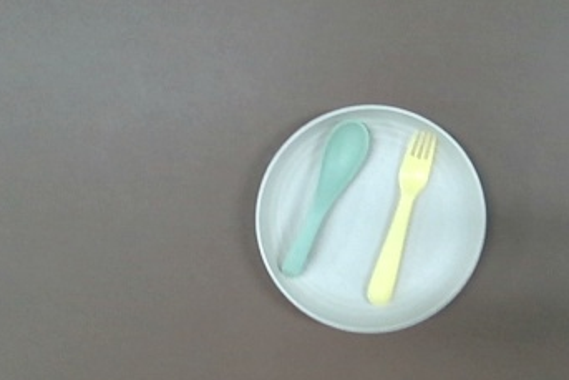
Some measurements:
(1) The plate width? Give it in centimetres.
Solution: 20.3 centimetres
(2) In three-dimensional space, how far apart are the fork at (415,166) and the plate at (448,224)? Give it in centimetres.
Solution: Around 6.1 centimetres.
(3) What's the depth of the fork in this frame? Give it in centimetres.
Solution: I'd say 56.7 centimetres.
